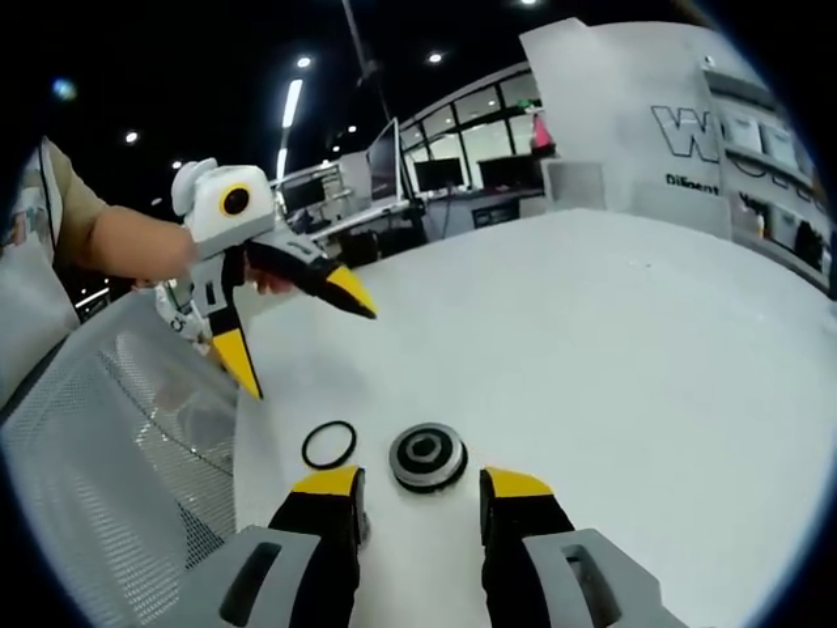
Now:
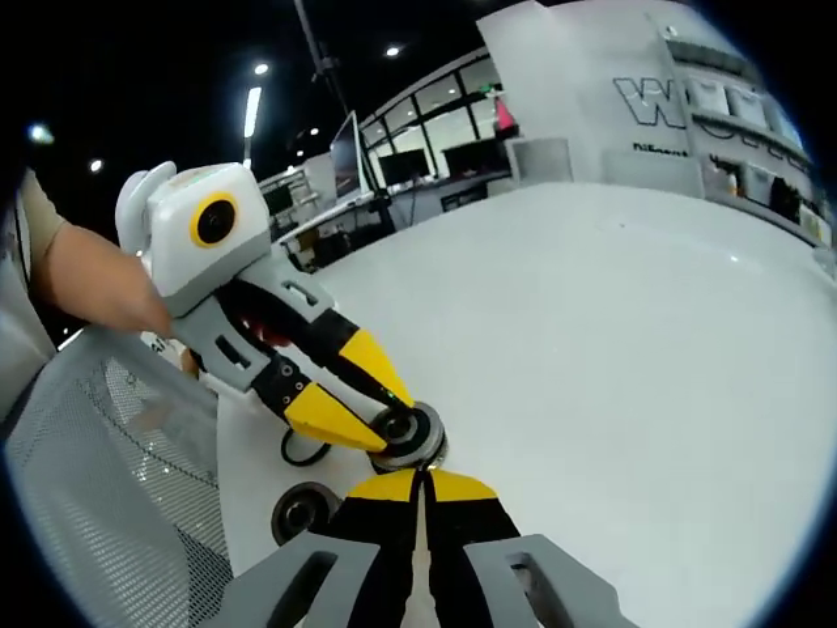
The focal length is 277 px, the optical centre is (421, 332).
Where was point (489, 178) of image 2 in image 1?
[523, 195]
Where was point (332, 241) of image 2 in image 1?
[362, 241]
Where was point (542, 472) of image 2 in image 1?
hidden
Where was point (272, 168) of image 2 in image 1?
[307, 160]
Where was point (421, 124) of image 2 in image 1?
[459, 133]
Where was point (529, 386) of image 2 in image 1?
[544, 418]
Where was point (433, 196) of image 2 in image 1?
[465, 208]
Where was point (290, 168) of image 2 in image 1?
[325, 162]
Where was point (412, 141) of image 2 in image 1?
[448, 149]
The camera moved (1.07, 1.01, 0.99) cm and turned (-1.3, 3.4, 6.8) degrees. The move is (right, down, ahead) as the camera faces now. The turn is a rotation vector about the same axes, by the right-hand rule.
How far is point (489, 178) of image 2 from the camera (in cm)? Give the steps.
In image 1: (523, 195)
Lens distortion: too large to triangulate
Depth ≈ 180.7 cm
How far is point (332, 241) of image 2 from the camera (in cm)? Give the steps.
In image 1: (362, 241)
Lens distortion: small
With the camera's turn undone = (362, 241) rotated by (1.3, -3.4, -6.8) degrees = (333, 241)
Shift in x = 333 - 332 = 1 px, too small to triangulate
Depth ≈ 261.3 cm
